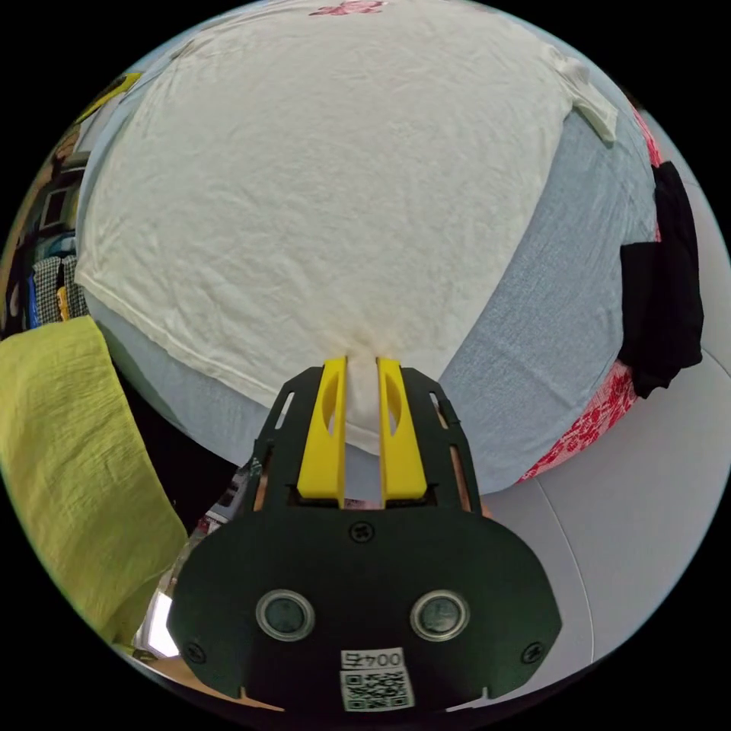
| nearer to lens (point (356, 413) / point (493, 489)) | point (356, 413) |
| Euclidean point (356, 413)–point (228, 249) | 241 millimeters |
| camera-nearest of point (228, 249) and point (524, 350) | point (228, 249) |
